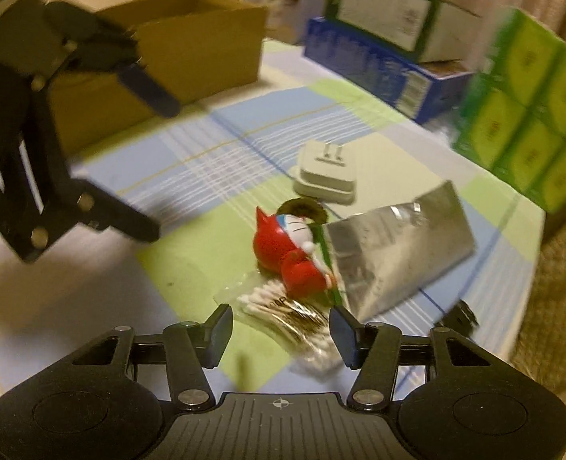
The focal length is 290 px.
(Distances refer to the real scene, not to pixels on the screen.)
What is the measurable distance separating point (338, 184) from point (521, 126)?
32.1 centimetres

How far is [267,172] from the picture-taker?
29.7cm

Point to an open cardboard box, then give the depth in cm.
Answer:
[186, 44], 29.6 cm

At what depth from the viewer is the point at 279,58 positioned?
1.635 ft

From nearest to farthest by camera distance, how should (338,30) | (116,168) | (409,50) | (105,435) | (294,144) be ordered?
(105,435) → (116,168) → (294,144) → (409,50) → (338,30)

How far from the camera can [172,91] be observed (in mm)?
336

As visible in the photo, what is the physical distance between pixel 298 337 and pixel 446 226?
16.2cm

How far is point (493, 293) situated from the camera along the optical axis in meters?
0.25

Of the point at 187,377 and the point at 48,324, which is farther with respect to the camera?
the point at 48,324

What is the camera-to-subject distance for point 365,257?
8.37 inches

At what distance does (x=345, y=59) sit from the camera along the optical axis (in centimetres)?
45.5

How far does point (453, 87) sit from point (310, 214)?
0.39m

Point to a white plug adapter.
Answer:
[327, 173]

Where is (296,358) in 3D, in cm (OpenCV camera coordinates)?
(1.0, 8.7, 18.9)

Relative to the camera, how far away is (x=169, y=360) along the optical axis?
0.07 m

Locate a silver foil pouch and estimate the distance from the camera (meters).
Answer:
(397, 243), 0.215 meters

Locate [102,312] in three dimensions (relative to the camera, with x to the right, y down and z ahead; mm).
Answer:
(-130, 59, 181)

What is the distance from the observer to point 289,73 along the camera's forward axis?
45.9 cm

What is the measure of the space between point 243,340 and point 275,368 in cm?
2.9

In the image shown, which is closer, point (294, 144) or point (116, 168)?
point (116, 168)
